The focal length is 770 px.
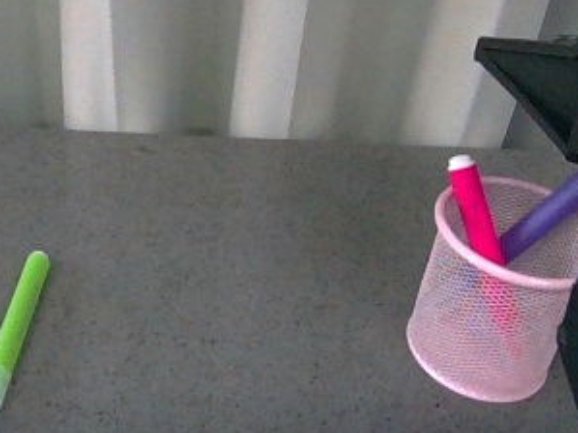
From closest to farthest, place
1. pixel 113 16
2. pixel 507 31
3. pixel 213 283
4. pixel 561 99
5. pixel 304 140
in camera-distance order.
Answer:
pixel 561 99
pixel 213 283
pixel 113 16
pixel 507 31
pixel 304 140

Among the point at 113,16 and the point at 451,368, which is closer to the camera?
the point at 451,368

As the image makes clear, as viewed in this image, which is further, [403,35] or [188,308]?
[403,35]

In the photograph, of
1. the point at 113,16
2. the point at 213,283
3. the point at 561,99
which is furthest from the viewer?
the point at 113,16

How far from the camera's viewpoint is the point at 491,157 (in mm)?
692

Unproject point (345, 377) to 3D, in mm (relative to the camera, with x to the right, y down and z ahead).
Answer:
(30, 91, 461)

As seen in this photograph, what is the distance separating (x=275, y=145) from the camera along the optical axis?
25.99 inches

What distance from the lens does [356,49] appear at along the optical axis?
0.67 meters

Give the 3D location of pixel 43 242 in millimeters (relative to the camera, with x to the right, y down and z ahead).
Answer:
(-169, 19, 519)

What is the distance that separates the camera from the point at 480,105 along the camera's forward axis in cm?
67.8

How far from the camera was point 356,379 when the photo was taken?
18.15 inches

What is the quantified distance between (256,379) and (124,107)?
0.28 metres

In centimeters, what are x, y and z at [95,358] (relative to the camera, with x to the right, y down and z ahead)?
(-11.2, 8.2, 44.3)

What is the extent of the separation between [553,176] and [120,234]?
365mm

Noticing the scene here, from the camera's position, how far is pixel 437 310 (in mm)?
448

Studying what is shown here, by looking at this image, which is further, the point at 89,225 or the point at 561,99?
the point at 89,225

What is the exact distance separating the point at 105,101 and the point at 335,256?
0.763 feet

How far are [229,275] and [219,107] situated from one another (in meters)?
0.22

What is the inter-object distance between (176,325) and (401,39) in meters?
0.34

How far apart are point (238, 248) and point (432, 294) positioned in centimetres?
14.8

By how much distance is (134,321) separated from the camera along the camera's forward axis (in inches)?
18.52

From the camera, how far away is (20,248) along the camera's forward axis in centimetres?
51.0

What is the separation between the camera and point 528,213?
0.47 m
